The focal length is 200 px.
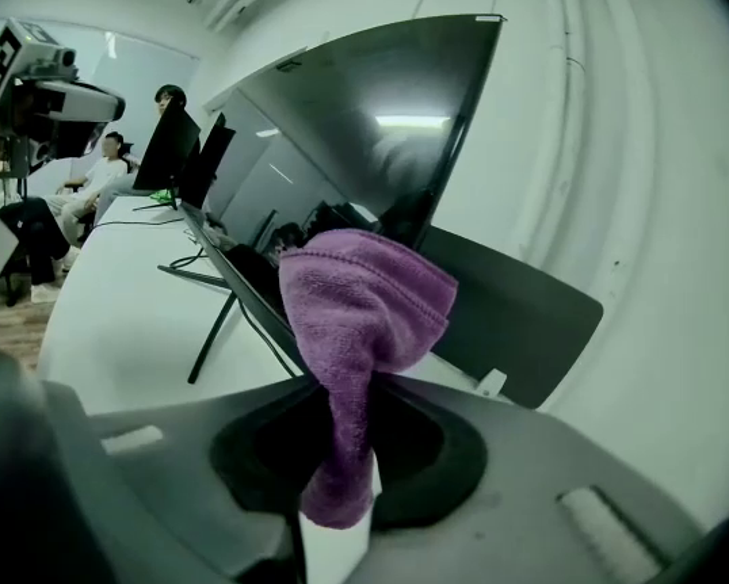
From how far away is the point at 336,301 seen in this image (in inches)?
3.89

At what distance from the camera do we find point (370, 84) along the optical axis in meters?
0.14

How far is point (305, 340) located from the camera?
0.319ft

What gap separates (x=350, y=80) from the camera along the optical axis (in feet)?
0.48

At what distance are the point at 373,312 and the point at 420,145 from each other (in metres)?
0.11

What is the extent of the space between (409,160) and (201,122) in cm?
328.1

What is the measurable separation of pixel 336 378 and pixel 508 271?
37.2 cm

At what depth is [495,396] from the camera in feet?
1.18

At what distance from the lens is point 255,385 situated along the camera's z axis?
22.9cm

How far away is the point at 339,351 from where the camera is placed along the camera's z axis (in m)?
0.09

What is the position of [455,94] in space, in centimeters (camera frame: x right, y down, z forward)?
(6.8, -13.6, 10.0)

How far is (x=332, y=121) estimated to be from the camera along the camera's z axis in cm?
15.4

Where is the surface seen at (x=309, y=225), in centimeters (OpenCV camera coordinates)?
(-4.5, -5.4, 15.8)

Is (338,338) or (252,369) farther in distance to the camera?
(252,369)

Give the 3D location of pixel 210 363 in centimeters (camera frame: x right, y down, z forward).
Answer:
(-20.0, 9.9, 22.4)

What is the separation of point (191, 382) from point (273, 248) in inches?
7.60

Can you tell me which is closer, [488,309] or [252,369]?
[252,369]

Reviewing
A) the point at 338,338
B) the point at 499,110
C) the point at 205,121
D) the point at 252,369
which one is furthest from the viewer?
the point at 205,121

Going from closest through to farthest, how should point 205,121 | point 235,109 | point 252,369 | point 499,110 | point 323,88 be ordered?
point 323,88
point 252,369
point 235,109
point 499,110
point 205,121

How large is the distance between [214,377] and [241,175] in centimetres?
27.3

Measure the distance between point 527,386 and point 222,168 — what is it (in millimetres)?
693

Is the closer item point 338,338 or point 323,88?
point 338,338

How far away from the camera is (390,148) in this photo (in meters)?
0.12
